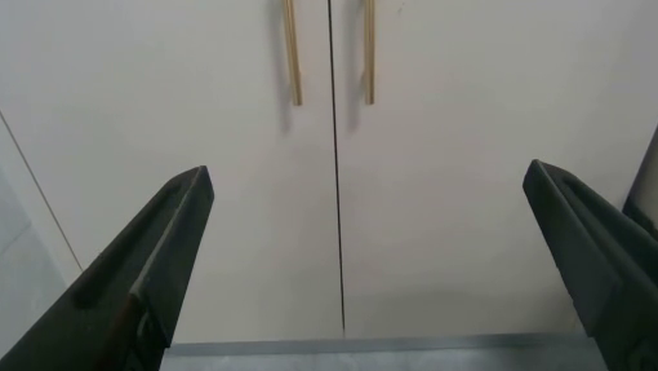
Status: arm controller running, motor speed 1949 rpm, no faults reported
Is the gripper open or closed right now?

Open

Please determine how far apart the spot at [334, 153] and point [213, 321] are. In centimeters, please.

approximately 37.1cm

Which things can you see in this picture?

White cabinet doors, gold handles, dark gripper fingers, grey floor

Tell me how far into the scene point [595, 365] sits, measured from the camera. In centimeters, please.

approximately 77.8cm

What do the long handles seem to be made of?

Gold-coloured metal, perhaps brass

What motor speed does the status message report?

1949 rpm

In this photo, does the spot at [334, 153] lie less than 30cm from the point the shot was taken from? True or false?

false

